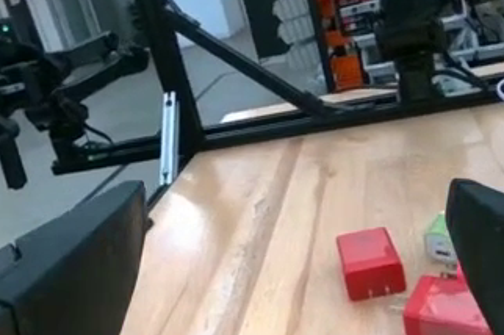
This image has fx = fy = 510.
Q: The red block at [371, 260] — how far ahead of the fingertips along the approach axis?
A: The red block at [371, 260] is 0.228 m ahead.
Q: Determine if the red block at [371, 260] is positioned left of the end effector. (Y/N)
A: N
